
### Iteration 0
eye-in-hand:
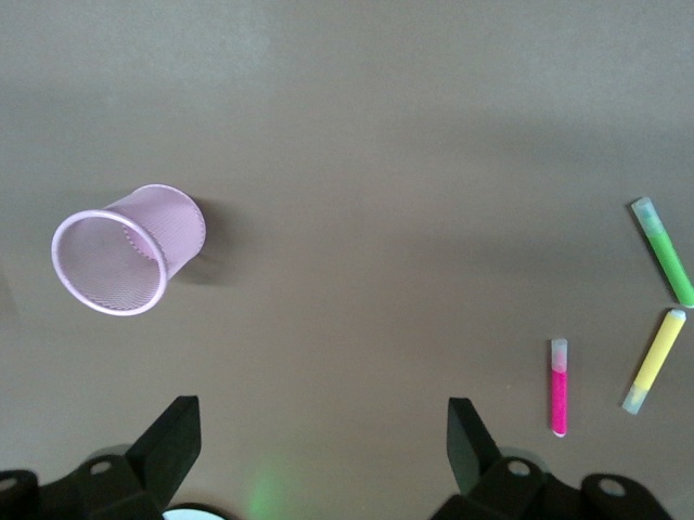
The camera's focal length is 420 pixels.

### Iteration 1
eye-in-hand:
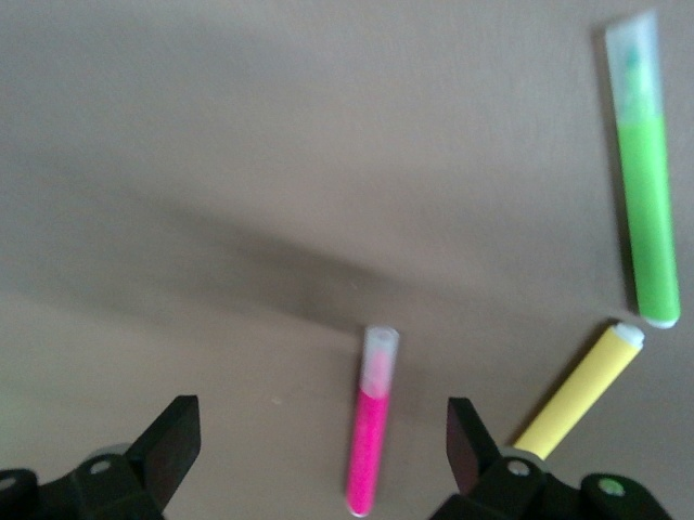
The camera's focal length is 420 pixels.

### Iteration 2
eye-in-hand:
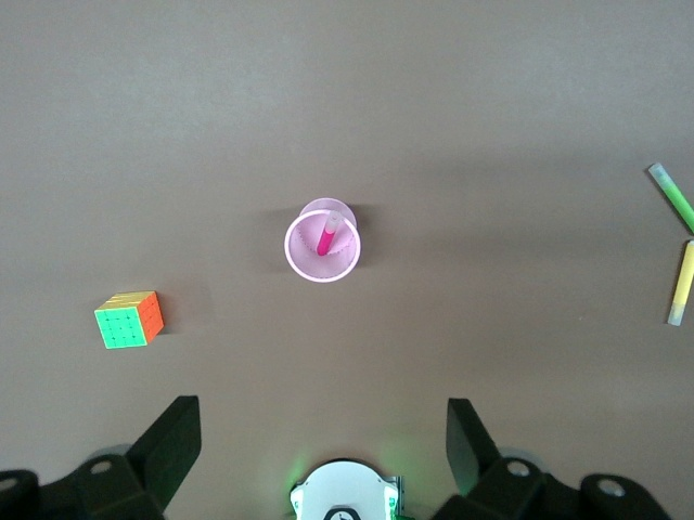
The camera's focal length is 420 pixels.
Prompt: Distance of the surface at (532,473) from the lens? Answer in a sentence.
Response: The distance between the lens and the surface at (532,473) is 4.1 inches.

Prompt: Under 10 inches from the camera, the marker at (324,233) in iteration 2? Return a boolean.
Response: False

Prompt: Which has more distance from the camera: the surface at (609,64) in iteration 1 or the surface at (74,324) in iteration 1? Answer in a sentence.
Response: Comparing the surface at (609,64) in iteration 1 and the surface at (74,324) in iteration 1, the more distant object is the surface at (74,324) in iteration 1.

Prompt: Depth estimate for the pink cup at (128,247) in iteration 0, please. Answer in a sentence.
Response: The pink cup at (128,247) in iteration 0 has a depth from the camera of 16.1 inches.

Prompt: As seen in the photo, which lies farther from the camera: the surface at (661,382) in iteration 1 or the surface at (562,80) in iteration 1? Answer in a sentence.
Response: Seen from the camera, of the surface at (661,382) in iteration 1 and the surface at (562,80) in iteration 1 the further one is the surface at (661,382) in iteration 1.

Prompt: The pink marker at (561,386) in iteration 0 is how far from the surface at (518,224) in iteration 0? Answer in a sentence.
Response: Measured point to point, the surface at (518,224) in iteration 0 and the pink marker at (561,386) in iteration 0 are 7.9 inches apart.

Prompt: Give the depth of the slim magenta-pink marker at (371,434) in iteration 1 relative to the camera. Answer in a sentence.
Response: The camera sees the slim magenta-pink marker at (371,434) in iteration 1 at a depth of 9.2 inches.

